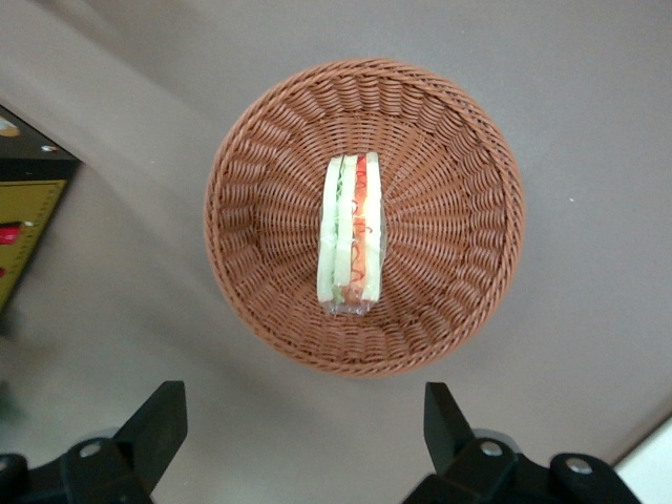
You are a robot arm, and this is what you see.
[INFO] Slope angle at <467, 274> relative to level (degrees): 61 degrees
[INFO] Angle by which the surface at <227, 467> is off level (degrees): 0 degrees
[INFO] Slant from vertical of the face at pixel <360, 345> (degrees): 32 degrees
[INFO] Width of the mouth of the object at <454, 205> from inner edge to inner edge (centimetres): 27 centimeters
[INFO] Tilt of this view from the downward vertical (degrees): 13 degrees
